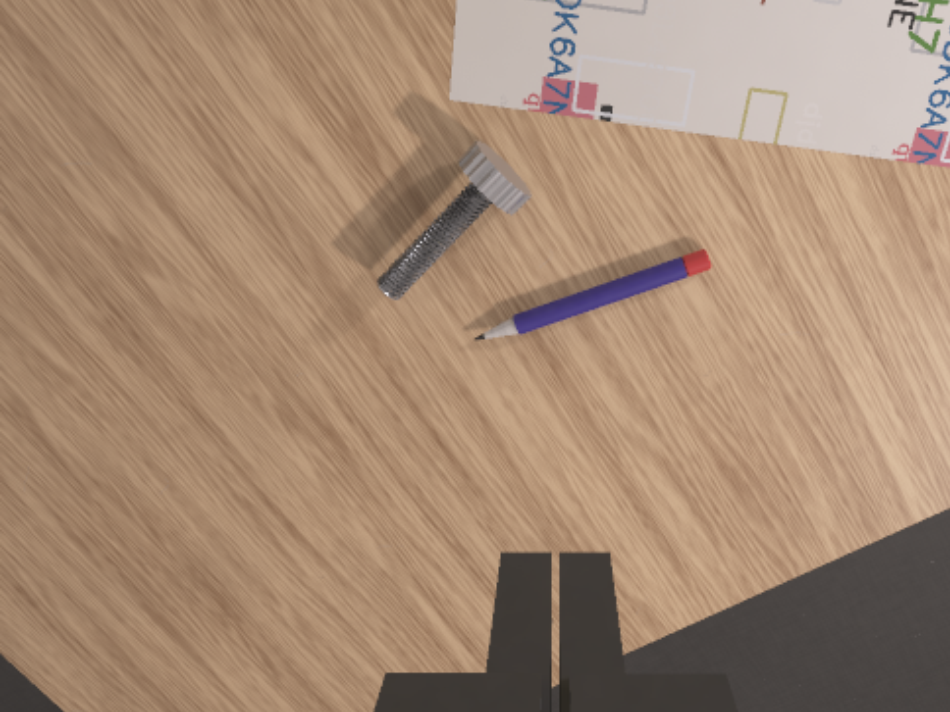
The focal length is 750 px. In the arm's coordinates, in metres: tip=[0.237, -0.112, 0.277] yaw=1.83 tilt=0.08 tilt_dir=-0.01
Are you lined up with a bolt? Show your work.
Bolt: pixel (458, 216)
Going straight down, the gripper lands at: (568, 205)
Offset right in the image ~ -0.055 m
Offset up in the image ~ 0.000 m
Image right, in the arm's axes = (cos(yaw), sin(yaw)) = (cos(1.83), sin(1.83)) = (-0.256, 0.967)
Image up, in the arm's axes = (-sin(yaw), cos(yaw)) = (-0.967, -0.256)
Move = offset right * image right + offset up * image up = -0.055 * (-0.256, 0.967) + 0.000 * (-0.967, -0.256) = (0.014, -0.053) m
Goal = tip + move = (0.237, -0.112) + (0.014, -0.053) = (0.251, -0.165) m
Length of the move = sqrt(0.014**2 + (-0.053)**2) = 0.055 m
Lined up (within 0.02 m)? 0.055 >= 0.02, so no
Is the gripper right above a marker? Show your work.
Marker: pixel (603, 295)
Going straight down, the gripper lands at: (568, 205)
Offset right in the image ~ 0.019 m
Offset up in the image ~ -0.045 m
Image right, in the arm's axes = (cos(yaw), sin(yaw)) = (cos(1.83), sin(1.83)) = (-0.256, 0.967)
Image up, in the arm's axes = (-sin(yaw), cos(yaw)) = (-0.967, -0.256)
Move = offset right * image right + offset up * image up = 0.019 * (-0.256, 0.967) + (-0.045) * (-0.967, -0.256) = (0.039, 0.030) m
Goal = tip + move = (0.237, -0.112) + (0.039, 0.030) = (0.276, -0.082) m
Length of the move = sqrt(0.039**2 + 0.030**2) = 0.049 m
Lined up (within 0.02 m)? 0.049 >= 0.02, so no
